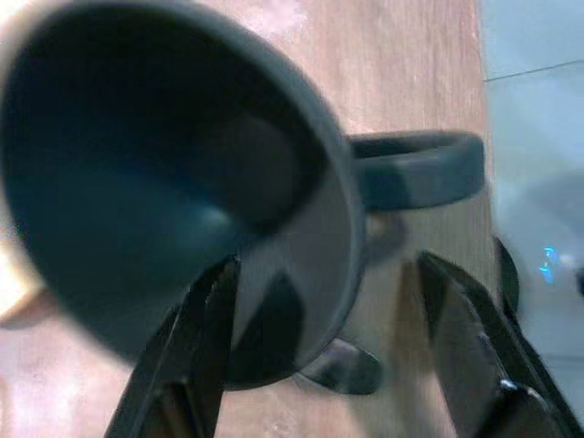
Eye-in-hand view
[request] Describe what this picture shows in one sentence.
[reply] A dark mug is tilted above a light wooden surface, with the black fingers of a gripper at the bottom of the view and a pale tiled floor on the right.
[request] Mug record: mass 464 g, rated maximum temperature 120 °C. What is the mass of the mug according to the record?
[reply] 464 g
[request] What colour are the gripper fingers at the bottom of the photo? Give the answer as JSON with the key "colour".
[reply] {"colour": "black"}
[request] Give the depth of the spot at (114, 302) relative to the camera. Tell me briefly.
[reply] Looks like 4.1 in.
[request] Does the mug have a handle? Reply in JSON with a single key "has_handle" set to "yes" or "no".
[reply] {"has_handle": "yes"}
